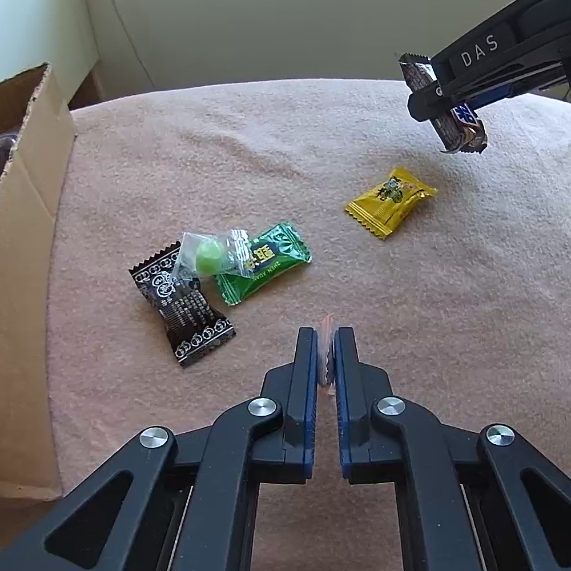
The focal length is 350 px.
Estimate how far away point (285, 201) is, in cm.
18.7
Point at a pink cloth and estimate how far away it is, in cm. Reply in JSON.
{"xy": [446, 325], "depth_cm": 15.5}
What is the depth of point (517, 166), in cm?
22.3
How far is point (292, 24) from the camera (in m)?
0.560
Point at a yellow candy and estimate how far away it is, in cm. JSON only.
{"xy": [389, 202], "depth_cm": 18.4}
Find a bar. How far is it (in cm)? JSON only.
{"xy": [463, 128], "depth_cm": 18.4}
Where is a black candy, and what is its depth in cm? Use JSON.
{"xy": [180, 305], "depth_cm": 13.9}
